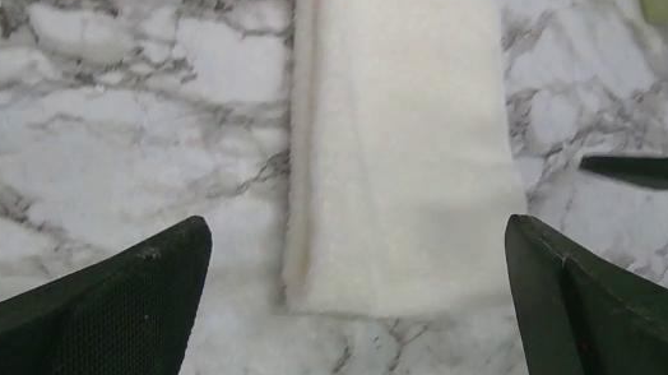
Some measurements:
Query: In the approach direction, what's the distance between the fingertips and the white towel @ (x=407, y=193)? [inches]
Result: 4 inches
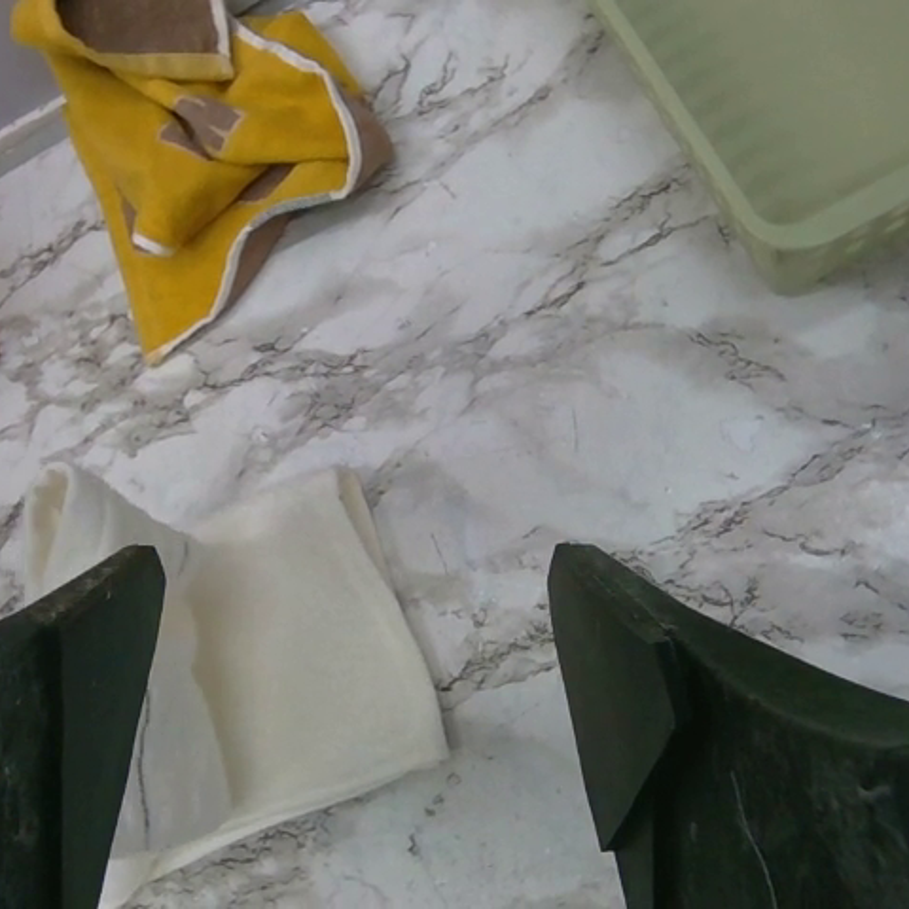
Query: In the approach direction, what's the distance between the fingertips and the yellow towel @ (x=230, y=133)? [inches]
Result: 13 inches
